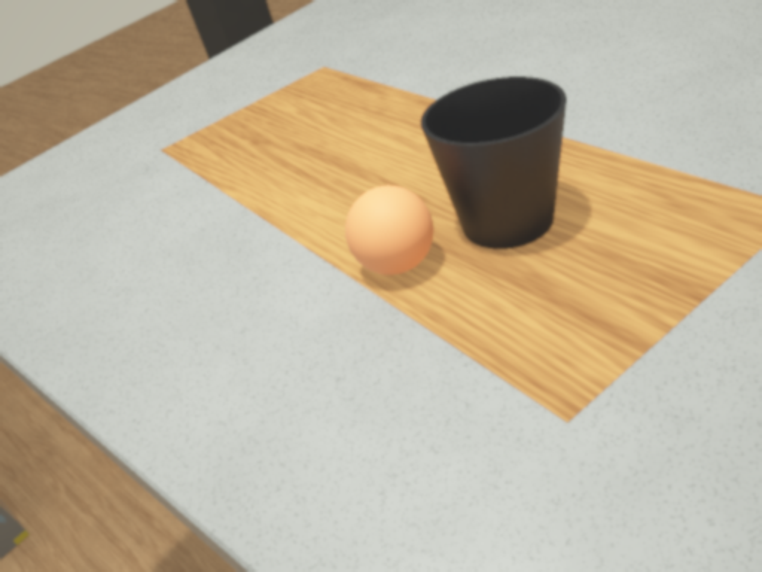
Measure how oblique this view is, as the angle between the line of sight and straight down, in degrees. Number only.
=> 52
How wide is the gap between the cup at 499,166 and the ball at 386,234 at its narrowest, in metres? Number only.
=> 0.016
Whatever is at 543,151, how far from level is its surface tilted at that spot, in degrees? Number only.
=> 81
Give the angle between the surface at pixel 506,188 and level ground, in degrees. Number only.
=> 81
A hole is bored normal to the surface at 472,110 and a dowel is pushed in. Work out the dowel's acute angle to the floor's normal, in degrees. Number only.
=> 81
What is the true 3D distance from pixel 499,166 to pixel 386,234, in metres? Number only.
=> 0.077
